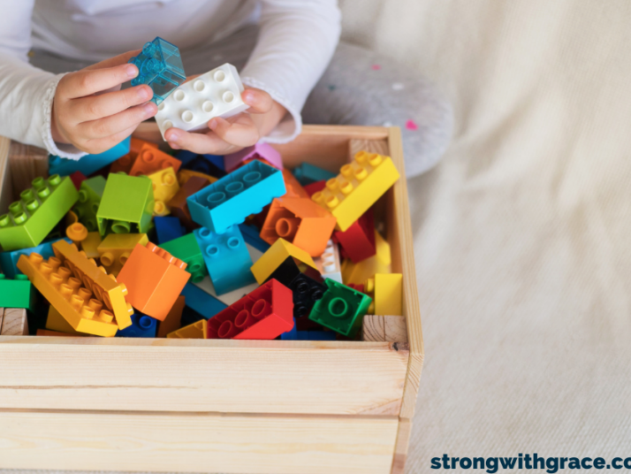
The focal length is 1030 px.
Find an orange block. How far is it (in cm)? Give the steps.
Position in the image: (153, 279)
Edge pixels: (146, 244), (162, 320)
Size in pixels = √((162 - 146)² + (320 - 244)²) = 78 px
Physical size ≈ 4.7 cm
Depth = focal length × physical size / size in pixels = 1030 × 4.7 / 78 = 62.1 cm
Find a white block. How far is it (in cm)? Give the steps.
Position in the image: (202, 101)
Edge pixels: (157, 122), (240, 81)
Size in pixels = √((240 - 157)² + (122 - 81)²) = 93 px
Physical size ≈ 5.7 cm
Depth = focal length × physical size / size in pixels = 1030 × 5.7 / 93 = 63.1 cm
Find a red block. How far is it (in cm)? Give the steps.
Position in the image: (255, 315)
Edge pixels: (207, 333), (291, 301)
Size in pixels = √((291 - 207)² + (333 - 301)²) = 90 px
Physical size ≈ 5.4 cm
Depth = focal length × physical size / size in pixels = 1030 × 5.4 / 90 = 61.8 cm
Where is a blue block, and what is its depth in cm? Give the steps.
Position in the image: (236, 195)
Edge pixels: (191, 218), (281, 174)
Size in pixels = √((281 - 191)² + (218 - 174)²) = 100 px
Physical size ≈ 6.5 cm
Depth = focal length × physical size / size in pixels = 1030 × 6.5 / 100 = 67.0 cm
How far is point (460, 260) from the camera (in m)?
0.845
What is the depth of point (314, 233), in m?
0.676
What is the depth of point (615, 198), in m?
0.866
